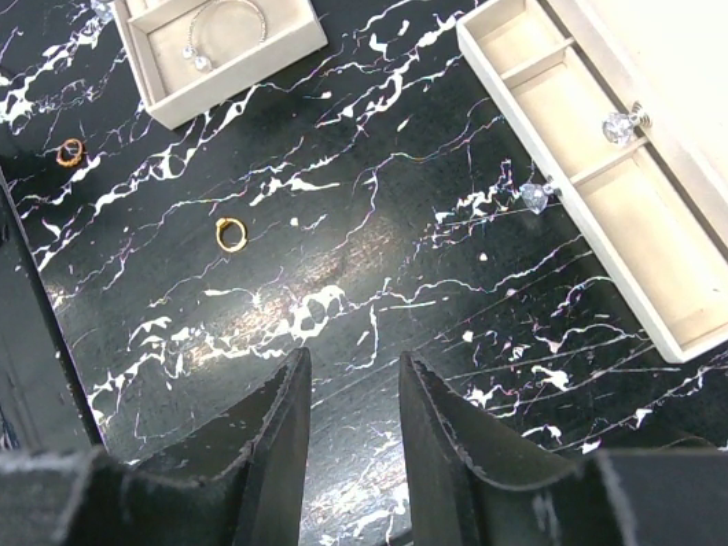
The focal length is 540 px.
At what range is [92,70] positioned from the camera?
42.8 cm

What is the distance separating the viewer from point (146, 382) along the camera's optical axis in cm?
37.1

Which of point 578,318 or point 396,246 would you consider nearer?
point 578,318

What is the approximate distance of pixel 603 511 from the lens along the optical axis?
33mm

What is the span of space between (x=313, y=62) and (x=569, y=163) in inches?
7.34

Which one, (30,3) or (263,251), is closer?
(263,251)

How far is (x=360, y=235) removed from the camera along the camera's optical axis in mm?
349

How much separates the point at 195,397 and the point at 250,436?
295 millimetres

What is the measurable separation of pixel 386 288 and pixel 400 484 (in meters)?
0.119

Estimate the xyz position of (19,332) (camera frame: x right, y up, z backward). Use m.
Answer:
(-0.262, -0.045, -0.402)

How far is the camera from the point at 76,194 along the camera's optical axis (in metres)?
0.412

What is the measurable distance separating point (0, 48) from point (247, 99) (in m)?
0.246

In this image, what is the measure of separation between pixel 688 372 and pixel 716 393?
0.65 inches

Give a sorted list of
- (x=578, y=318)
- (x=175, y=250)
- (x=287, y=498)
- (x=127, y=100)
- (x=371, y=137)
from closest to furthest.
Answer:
(x=287, y=498)
(x=578, y=318)
(x=371, y=137)
(x=175, y=250)
(x=127, y=100)

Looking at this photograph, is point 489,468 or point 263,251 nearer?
point 489,468

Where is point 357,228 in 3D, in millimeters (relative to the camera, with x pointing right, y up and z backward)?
(-4, 29, -350)

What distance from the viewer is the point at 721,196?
0.241 m

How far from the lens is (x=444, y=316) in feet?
1.073

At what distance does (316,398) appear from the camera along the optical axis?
13.33 inches

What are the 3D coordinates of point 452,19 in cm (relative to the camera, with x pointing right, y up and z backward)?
(5.8, 16.6, -35.8)

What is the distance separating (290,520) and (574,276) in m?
0.256

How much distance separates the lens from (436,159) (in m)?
0.345

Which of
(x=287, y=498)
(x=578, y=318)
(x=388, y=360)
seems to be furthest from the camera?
(x=388, y=360)
